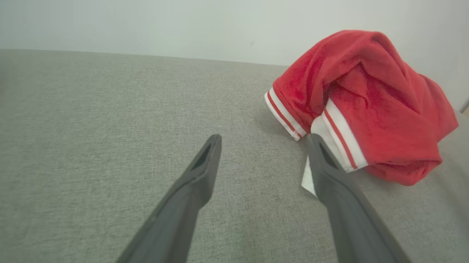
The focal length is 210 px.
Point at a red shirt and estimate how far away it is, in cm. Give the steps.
Location: (374, 99)
Opposite edges: (304, 53), (429, 171)
Size in pixels = sqrt((429 - 304)^2 + (171 - 53)^2) = 172 px
Real size: about 16.4 cm
Depth = focal length * real size / size in pixels = 210 * 16.4 / 172 = 20.0 cm
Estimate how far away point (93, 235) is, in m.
0.136
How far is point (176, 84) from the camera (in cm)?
28.7
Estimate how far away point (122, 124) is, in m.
0.208
